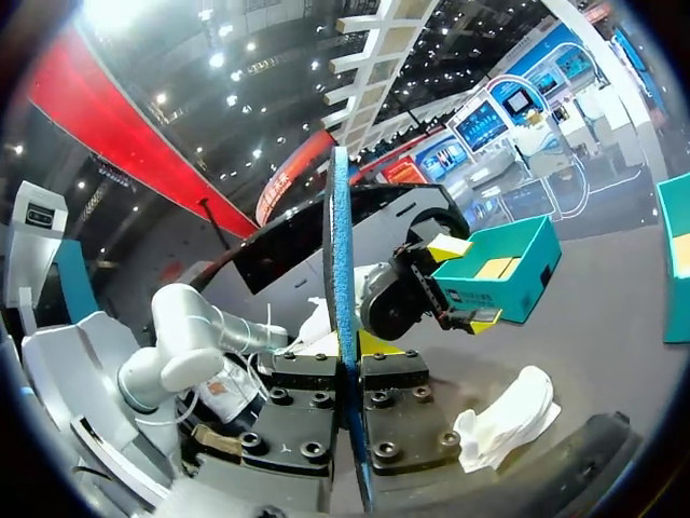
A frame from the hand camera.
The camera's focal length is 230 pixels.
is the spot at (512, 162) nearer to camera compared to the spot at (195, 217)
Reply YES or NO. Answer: YES
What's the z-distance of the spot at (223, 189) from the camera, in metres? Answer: 6.40 meters
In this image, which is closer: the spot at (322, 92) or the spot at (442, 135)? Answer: The spot at (322, 92)
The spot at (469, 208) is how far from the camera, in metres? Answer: 5.86 meters
